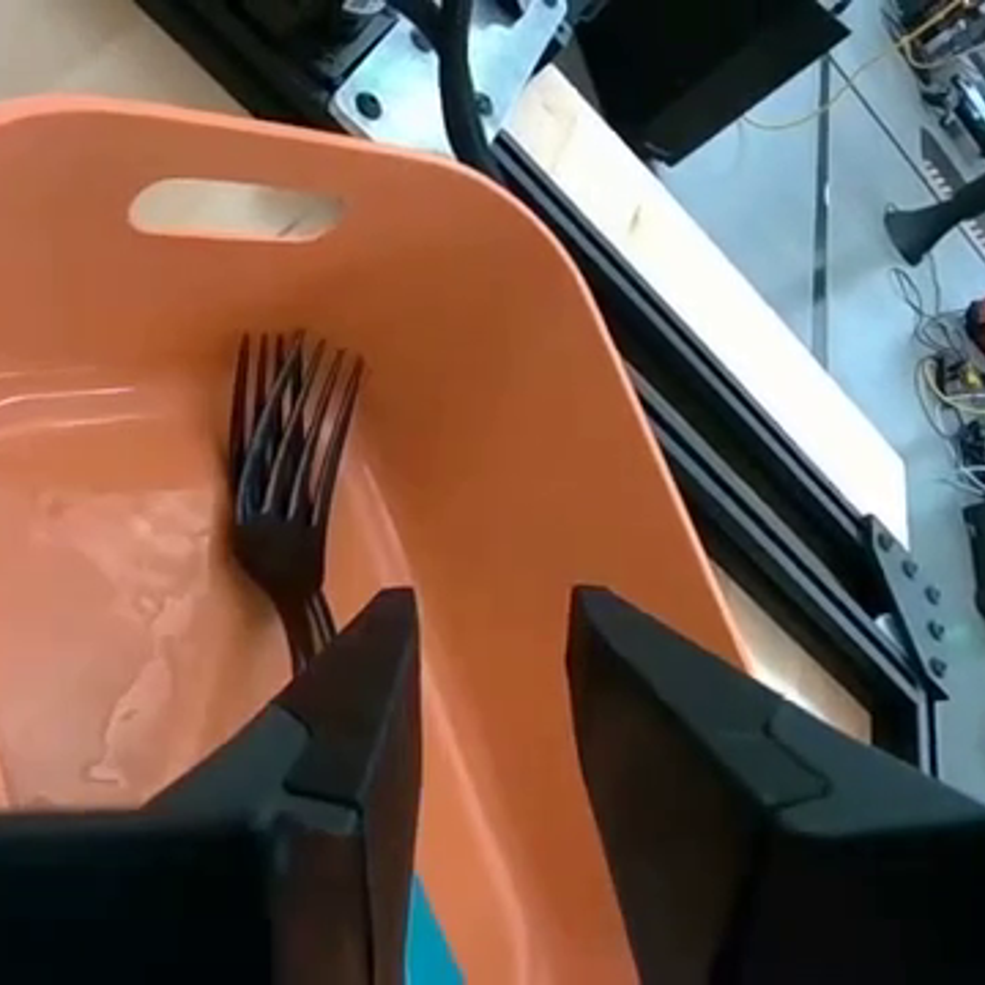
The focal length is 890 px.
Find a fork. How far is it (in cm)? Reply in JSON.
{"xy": [288, 436], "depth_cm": 21.7}
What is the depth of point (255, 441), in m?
0.212
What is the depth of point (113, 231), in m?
0.158
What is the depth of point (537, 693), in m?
0.215
